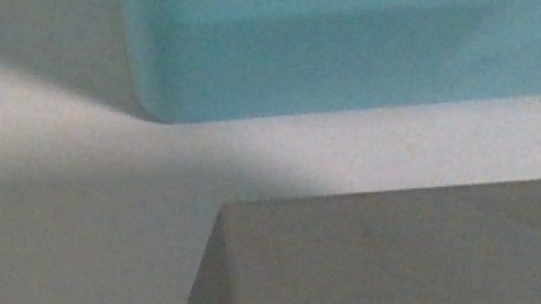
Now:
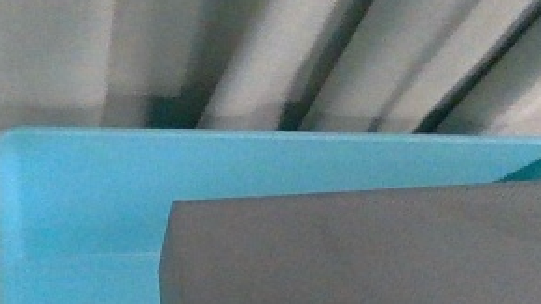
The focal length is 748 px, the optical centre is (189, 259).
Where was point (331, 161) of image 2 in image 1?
out of view
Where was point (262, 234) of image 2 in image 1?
moved
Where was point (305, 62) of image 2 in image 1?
out of view
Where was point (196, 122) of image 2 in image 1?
out of view
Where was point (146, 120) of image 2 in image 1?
out of view
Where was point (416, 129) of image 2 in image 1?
out of view
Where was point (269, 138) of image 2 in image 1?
out of view
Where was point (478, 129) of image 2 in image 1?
out of view
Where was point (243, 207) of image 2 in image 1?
moved
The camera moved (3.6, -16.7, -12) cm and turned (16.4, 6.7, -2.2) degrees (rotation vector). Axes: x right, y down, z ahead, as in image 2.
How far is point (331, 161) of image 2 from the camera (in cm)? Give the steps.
Same point in image 1: out of view, so can't triangulate
Depth by eye ≈ 39.2 cm
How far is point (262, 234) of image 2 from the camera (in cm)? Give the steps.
Same point in image 1: it moved, so can't triangulate
Depth by eye ≈ 10.1 cm
